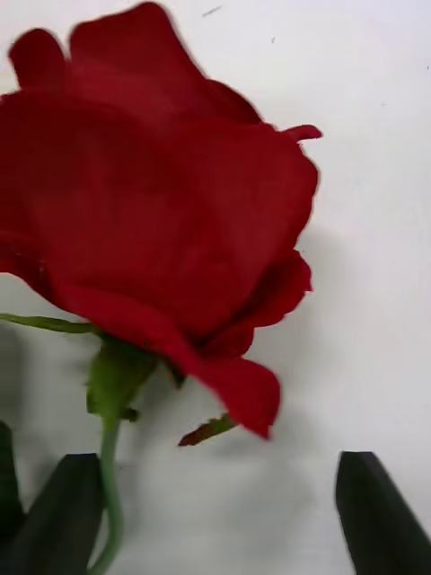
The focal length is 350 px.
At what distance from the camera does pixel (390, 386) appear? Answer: about 12.3 centimeters
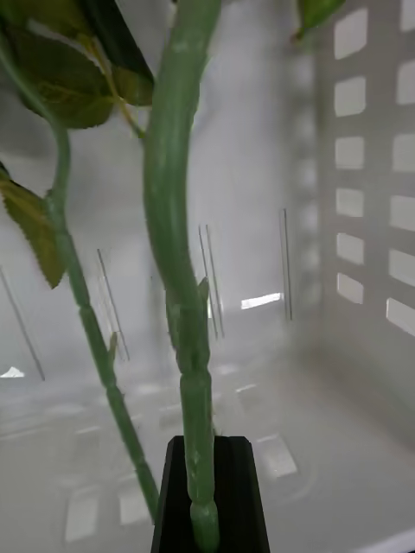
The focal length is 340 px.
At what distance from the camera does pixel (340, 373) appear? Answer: about 20.3 centimeters
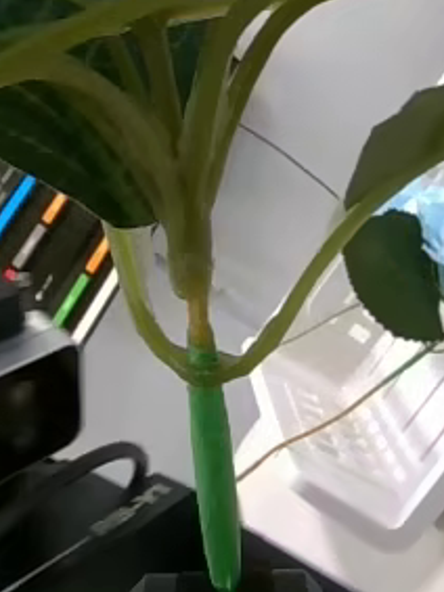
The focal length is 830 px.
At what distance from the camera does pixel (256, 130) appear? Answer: about 229.4 centimeters
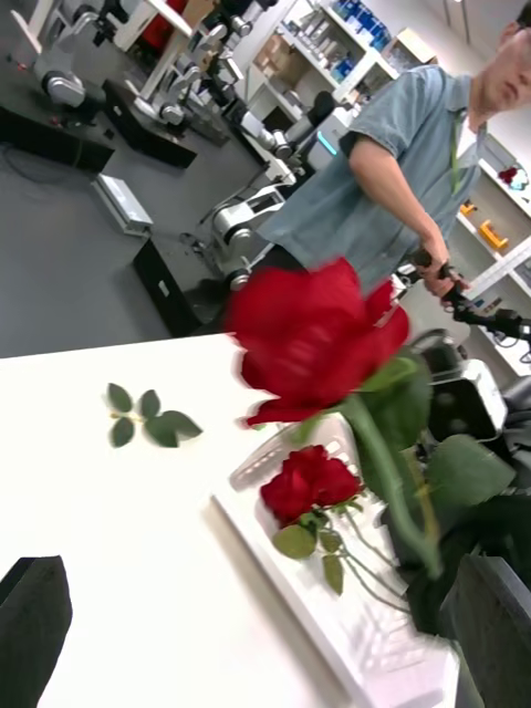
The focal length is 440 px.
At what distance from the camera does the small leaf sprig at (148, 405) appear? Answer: about 60.8 centimeters
